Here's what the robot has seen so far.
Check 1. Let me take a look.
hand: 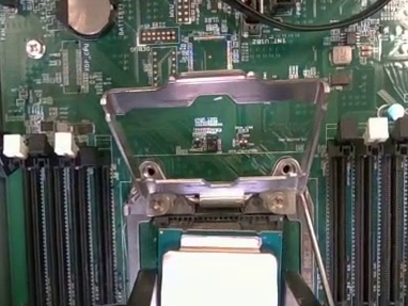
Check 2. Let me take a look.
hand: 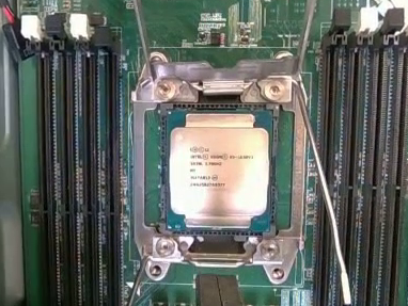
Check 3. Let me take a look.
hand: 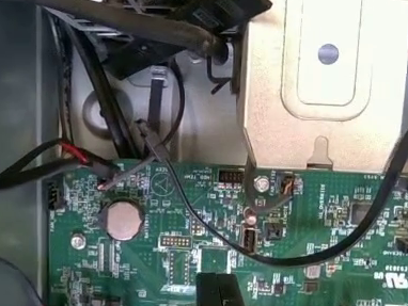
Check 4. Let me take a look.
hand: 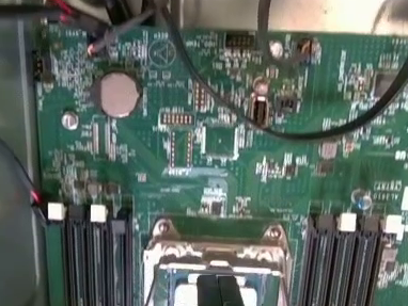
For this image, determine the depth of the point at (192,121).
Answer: 20.2 cm.
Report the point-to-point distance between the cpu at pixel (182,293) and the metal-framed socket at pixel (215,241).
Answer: 3.3 cm.
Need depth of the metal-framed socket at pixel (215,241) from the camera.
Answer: 21.4 cm.
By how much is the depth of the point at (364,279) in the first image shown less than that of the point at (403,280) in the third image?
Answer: 5.2 cm.
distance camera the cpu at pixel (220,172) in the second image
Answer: 18.4 cm.
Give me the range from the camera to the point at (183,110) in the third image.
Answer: 21.4 cm.
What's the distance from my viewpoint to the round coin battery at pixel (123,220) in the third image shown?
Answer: 21.5 cm.
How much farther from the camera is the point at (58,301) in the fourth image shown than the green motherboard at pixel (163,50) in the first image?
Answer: 5.1 cm.
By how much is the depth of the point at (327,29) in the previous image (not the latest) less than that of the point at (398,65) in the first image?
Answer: 4.0 cm.
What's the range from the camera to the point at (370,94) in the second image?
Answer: 18.6 cm.
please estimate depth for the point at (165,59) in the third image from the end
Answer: 18.8 cm.
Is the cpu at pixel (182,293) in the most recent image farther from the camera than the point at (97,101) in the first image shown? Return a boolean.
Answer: True
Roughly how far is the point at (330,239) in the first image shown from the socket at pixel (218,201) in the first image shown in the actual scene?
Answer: 4.8 cm.
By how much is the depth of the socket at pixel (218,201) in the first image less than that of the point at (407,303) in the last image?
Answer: 5.5 cm.
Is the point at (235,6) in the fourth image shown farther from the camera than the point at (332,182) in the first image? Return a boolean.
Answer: True
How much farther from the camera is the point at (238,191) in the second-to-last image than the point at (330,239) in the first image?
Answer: 4.9 cm.
